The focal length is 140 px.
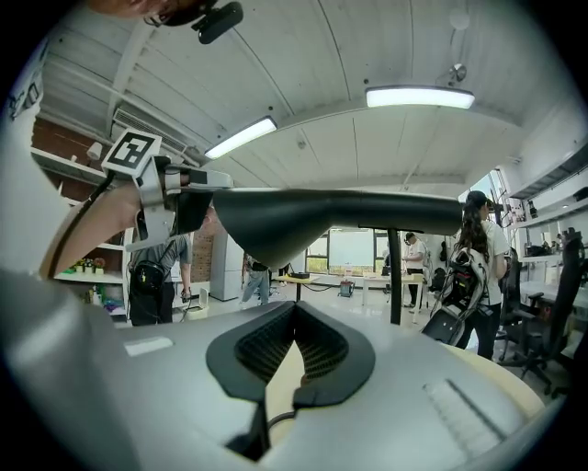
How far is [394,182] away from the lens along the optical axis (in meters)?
2.326

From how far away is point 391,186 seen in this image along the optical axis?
239.0 centimetres

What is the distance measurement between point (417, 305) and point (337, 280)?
2678 millimetres

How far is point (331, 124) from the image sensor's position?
4.803ft

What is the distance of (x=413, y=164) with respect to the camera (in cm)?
186.1

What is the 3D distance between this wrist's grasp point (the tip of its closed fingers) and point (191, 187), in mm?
165

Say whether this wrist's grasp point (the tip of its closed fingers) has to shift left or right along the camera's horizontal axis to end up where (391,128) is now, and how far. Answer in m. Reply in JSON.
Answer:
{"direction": "right", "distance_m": 1.227}

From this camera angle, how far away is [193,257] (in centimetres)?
227.7

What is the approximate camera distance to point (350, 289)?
10.220 ft

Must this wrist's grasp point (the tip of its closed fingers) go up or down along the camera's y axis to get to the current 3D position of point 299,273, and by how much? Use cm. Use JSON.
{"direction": "down", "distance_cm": 55.4}

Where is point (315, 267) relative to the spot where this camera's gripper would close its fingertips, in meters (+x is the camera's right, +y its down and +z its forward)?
(0.650, 1.086, 4.545)

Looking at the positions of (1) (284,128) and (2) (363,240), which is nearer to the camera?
(1) (284,128)

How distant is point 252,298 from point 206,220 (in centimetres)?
288.6

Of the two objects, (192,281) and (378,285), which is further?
(378,285)

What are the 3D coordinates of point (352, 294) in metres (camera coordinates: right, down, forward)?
(1.412, 1.549, 3.232)

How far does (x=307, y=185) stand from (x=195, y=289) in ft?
10.551

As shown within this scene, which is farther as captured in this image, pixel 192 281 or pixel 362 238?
pixel 362 238

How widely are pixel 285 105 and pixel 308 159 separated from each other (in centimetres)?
106.9

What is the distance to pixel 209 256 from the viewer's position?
2585mm

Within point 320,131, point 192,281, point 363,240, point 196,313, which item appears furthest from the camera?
point 363,240

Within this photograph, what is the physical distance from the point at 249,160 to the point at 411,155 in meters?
2.741

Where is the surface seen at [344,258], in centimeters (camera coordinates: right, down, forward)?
(156.1, 78.0, 432.6)

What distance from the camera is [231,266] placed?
8.191ft

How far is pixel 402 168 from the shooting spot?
2.062m

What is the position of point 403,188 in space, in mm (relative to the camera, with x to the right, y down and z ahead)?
(2344, -1006, 2522)

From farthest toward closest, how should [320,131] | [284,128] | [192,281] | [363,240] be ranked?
[363,240], [192,281], [320,131], [284,128]

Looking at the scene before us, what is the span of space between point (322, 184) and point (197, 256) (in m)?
2.991
